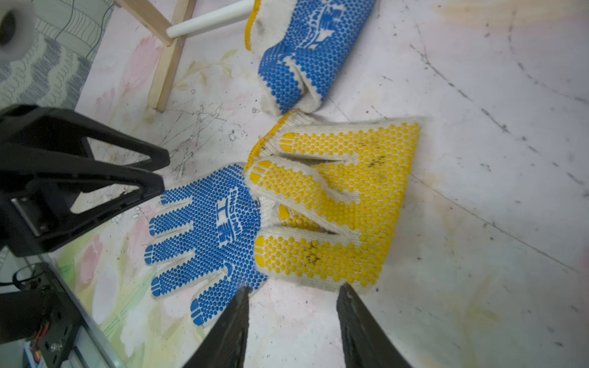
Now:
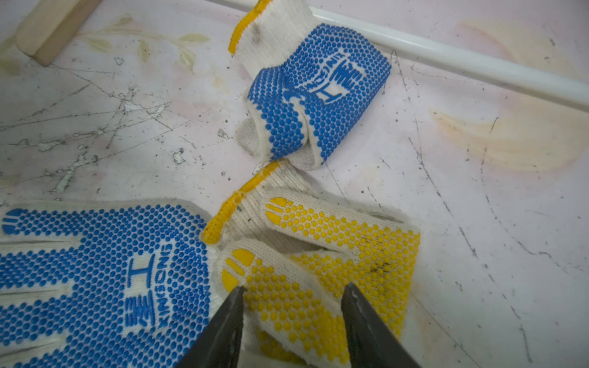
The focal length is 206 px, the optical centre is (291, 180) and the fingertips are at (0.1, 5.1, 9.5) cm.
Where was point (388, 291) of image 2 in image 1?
[384, 177]
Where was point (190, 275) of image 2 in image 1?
[247, 205]
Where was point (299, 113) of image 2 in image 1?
[290, 66]
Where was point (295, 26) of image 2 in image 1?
[284, 3]
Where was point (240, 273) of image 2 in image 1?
[261, 172]
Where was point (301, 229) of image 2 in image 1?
[308, 150]
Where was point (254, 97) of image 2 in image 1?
[260, 70]
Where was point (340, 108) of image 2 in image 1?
[325, 48]
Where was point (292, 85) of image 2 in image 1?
[291, 49]
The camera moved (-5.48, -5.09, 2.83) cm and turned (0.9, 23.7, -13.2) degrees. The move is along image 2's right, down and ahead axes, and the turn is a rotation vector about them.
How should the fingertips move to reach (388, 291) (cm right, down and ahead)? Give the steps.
In image 1: (384, 177)
Lens distortion: small
Without the rotation = (384, 177) rotated by (-0.9, -23.7, 13.2) degrees = (292, 190)
Parallax in y = 190 − 291 = -101 px
Pixels from centre = 190 − 180 = 10 px
Depth = (focal length × move down − pixels from centre × move ahead) / parallax = (206 × (-5.09) − 10 × 2.83) / (-101) = (-1048.54 − 28.3) / (-101) = -1076.84 / (-101) = 10.7 cm
Right of the camera ≈ 5.0 cm
Down from the camera ≈ 5.4 cm
Offset = (right, down, depth) − fingertips = (5.0, 5.4, 10.7) − (0.1, 5.1, 9.5) = (4.9, 0.3, 1.2) cm
Between the fingers? maybe
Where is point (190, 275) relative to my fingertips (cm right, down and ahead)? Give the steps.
In image 1: (247, 205)
Lens distortion: small
Without the rotation = (247, 205) rotated by (-0.9, -23.7, 13.2) degrees = (137, 190)
Parallax in y = 190 − 275 = -85 px
Pixels from centre = 190 − 180 = 10 px
Depth = (focal length × move down − pixels from centre × move ahead) / parallax = (206 × (-5.09) − 10 × 2.83) / (-85) = (-1048.54 − 28.3) / (-85) = -1076.84 / (-85) = 12.7 cm
Right of the camera ≈ -6.3 cm
Down from the camera ≈ 5.5 cm
Offset = (right, down, depth) − fingertips = (-6.3, 5.5, 12.7) − (0.1, 5.1, 9.5) = (-6.4, 0.4, 3.2) cm
Between the fingers? no
